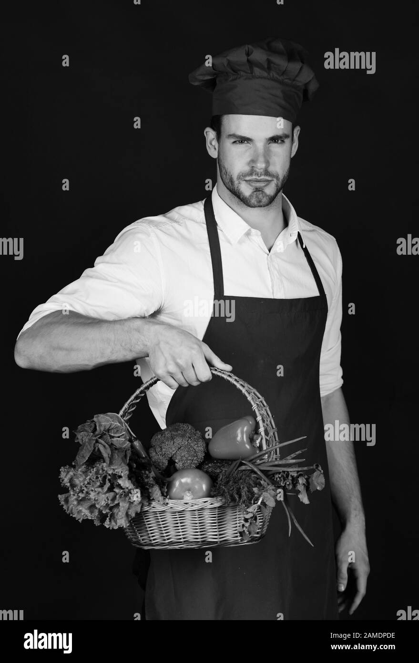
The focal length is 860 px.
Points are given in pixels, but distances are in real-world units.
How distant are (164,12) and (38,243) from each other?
1019 mm

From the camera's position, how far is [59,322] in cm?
203

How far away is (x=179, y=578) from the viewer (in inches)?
85.7

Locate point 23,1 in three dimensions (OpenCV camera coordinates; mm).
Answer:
(-699, -1239, 3242)

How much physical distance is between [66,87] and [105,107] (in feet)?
0.53

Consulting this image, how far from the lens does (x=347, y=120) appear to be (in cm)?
346

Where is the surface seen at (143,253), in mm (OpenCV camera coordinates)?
(-176, -206, 2297)

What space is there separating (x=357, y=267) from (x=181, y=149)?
33.3 inches

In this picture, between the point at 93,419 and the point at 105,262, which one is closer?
the point at 93,419

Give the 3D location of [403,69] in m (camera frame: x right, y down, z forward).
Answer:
(0.77, -1.04, 3.45)

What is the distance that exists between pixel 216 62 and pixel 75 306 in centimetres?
85

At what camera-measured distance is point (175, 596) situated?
2189mm

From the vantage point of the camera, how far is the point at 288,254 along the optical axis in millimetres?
2533

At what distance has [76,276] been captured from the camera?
3.32 meters

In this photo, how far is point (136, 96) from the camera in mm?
3344

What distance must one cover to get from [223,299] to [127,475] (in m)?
0.73

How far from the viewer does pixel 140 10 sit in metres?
3.31

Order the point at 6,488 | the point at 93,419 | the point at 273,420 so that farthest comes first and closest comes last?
the point at 6,488 → the point at 273,420 → the point at 93,419

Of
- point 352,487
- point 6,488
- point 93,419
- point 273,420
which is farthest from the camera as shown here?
point 6,488

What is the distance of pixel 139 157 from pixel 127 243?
3.71 feet

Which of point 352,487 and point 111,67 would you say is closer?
point 352,487

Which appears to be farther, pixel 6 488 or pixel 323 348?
pixel 6 488

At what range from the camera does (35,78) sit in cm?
327
